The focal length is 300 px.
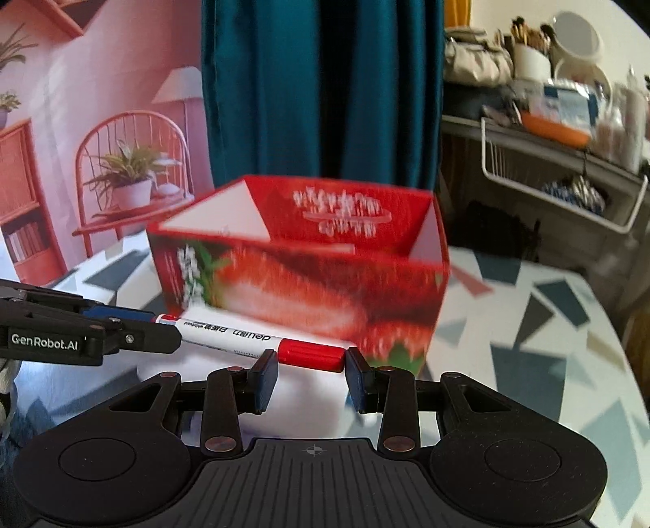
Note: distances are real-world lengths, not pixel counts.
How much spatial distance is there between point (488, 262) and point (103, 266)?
0.727 meters

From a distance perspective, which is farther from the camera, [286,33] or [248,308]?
[286,33]

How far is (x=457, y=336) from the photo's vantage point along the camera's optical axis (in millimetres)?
330

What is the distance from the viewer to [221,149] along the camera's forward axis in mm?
581

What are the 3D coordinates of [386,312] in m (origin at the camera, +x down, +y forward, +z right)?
(0.024, 0.247, 0.062)

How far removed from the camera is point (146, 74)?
2.282ft

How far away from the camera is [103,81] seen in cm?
61.8

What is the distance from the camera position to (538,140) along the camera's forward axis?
1.289 feet

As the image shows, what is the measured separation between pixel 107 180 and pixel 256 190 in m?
0.687

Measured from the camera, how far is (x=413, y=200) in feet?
1.314

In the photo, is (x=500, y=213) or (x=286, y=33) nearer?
(x=286, y=33)

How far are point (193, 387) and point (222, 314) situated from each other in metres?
0.221

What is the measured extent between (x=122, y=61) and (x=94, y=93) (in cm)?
13.2

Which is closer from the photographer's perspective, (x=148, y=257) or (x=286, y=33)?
(x=286, y=33)

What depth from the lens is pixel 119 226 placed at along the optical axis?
88.3cm

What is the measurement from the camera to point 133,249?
1.786ft

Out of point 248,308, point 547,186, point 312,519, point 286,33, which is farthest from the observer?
point 547,186

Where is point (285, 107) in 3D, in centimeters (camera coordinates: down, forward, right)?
(-32.3, 48.7, -4.8)

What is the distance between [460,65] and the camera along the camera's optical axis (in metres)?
0.450

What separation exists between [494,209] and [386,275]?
823mm

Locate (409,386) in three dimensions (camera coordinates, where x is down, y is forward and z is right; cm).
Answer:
(3.0, 8.2, 2.8)

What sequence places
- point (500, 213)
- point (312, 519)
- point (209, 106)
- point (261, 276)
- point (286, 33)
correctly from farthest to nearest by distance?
point (500, 213) → point (209, 106) → point (286, 33) → point (261, 276) → point (312, 519)

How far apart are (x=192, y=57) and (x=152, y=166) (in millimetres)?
409
